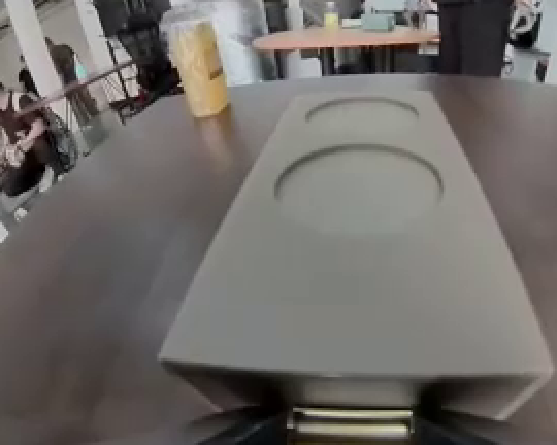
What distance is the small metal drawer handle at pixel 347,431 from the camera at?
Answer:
Roughly 8.6 centimetres.
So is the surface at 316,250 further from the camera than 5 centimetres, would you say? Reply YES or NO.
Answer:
YES
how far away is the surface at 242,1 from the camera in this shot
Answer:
Maybe 213.1 centimetres.
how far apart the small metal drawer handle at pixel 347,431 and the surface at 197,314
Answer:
Best guess: 6.3 centimetres.
